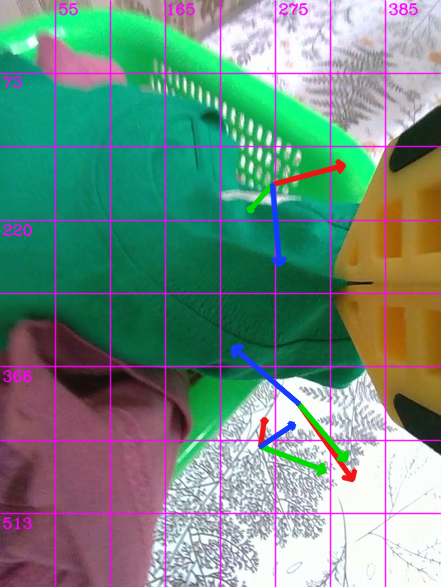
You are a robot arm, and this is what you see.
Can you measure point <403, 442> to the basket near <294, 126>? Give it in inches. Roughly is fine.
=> 8
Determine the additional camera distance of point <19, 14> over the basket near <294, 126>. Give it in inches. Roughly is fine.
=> 3
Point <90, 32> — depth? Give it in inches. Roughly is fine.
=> 9
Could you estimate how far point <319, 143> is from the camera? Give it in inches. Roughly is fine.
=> 8
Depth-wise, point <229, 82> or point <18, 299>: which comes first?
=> point <18, 299>
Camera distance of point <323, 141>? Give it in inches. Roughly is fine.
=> 7
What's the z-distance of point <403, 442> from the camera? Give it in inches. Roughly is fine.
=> 8
